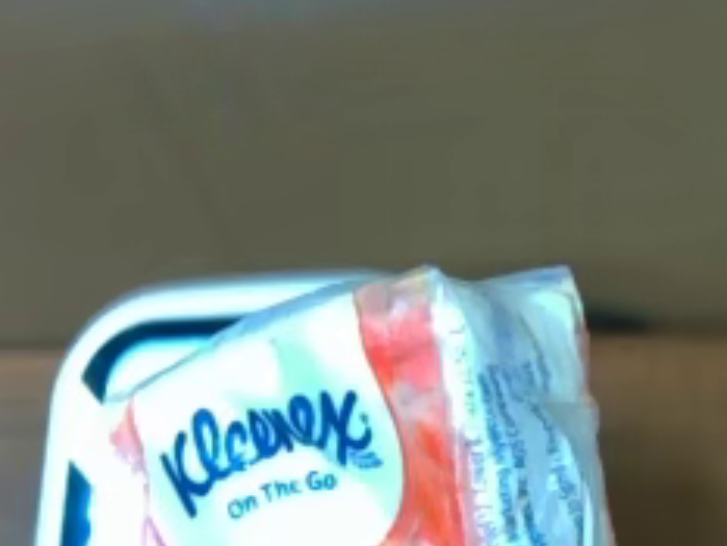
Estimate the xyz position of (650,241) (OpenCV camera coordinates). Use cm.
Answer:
(7.4, -0.8, 25.3)

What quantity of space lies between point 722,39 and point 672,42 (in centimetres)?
1.0

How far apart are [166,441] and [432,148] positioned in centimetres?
14.9

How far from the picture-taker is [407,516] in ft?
0.301

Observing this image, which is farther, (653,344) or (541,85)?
(653,344)

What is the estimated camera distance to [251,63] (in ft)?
0.749

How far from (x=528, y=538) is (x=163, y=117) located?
184 mm

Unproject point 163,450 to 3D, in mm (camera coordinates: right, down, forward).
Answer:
(-19, 18, 103)

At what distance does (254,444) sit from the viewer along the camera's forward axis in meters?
0.098

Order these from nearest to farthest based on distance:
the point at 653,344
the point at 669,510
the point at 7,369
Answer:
the point at 669,510
the point at 653,344
the point at 7,369

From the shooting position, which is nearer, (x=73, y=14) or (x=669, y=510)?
(x=73, y=14)

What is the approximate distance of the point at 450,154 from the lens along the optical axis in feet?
0.787

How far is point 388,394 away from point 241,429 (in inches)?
0.65

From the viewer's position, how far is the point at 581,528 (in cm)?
8.6

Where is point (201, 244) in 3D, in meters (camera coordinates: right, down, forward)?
(-0.042, -0.007, 0.286)

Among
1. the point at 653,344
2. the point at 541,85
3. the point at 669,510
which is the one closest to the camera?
the point at 541,85

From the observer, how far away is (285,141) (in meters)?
0.247

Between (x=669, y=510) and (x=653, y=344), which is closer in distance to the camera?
(x=669, y=510)

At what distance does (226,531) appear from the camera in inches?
3.97

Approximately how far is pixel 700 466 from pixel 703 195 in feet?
0.243

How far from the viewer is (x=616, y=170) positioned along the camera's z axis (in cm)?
23.4

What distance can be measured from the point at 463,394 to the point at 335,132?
0.531ft

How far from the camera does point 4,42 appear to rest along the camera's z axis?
237 mm
